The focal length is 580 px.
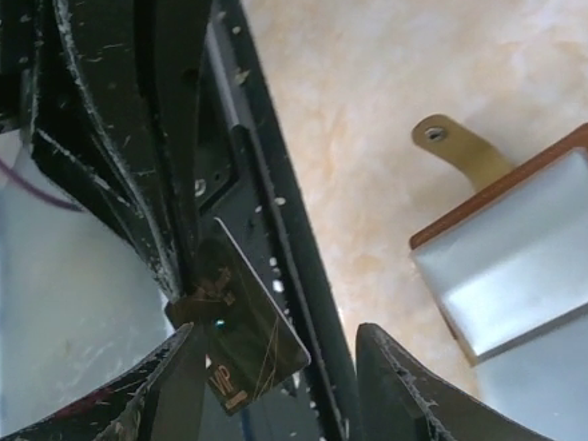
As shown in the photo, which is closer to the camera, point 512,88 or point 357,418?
point 512,88

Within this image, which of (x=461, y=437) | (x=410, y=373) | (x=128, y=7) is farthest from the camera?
(x=128, y=7)

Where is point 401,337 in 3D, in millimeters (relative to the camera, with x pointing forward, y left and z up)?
(314, -59, -64)

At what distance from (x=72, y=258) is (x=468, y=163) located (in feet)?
1.525

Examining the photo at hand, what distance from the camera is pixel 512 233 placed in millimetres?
255

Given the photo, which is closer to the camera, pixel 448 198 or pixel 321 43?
pixel 448 198

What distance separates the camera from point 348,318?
0.343 meters

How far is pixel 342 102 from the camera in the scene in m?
0.389

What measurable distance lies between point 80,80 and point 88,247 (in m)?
0.458

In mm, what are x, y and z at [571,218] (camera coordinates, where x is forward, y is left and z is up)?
(244, -117, 1)

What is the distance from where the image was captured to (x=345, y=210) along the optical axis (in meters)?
0.364

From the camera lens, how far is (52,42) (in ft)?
0.565

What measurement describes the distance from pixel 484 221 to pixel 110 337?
383 millimetres

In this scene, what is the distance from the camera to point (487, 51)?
31.8 cm

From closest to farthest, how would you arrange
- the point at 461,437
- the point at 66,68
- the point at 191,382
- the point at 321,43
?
1. the point at 461,437
2. the point at 191,382
3. the point at 66,68
4. the point at 321,43

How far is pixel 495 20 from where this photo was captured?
31.9cm

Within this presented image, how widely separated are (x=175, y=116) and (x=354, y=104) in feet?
0.676

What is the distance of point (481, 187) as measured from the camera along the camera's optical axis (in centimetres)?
29.2

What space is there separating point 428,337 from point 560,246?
0.086 metres

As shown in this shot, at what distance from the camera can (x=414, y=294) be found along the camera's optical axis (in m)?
0.314

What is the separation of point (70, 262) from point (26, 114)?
446mm

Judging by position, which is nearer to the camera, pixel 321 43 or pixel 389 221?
pixel 389 221

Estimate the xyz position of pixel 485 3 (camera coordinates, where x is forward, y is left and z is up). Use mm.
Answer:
(325, -106, 120)
